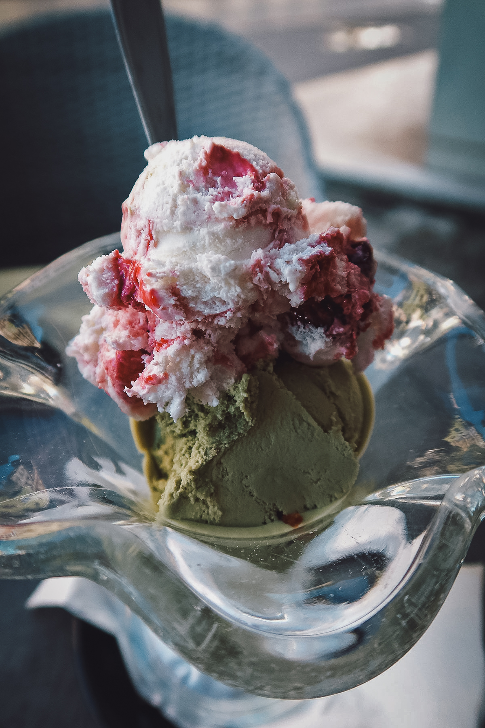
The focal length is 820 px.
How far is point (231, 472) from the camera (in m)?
0.200
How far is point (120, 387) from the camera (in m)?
0.196
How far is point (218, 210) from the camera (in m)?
0.181
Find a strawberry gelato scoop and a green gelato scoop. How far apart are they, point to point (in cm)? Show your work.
Strawberry gelato scoop: at (224, 281), depth ≈ 18.0 cm
Green gelato scoop: at (262, 446), depth ≈ 20.0 cm
Gap in the image plane ≈ 3.9 cm
Depth gap = 20.0 - 18.0 = 2.0 cm
Total distance = √(gap in the image plane² + depth gap²) = √(3.9² + 2.0²) = 4.4 cm
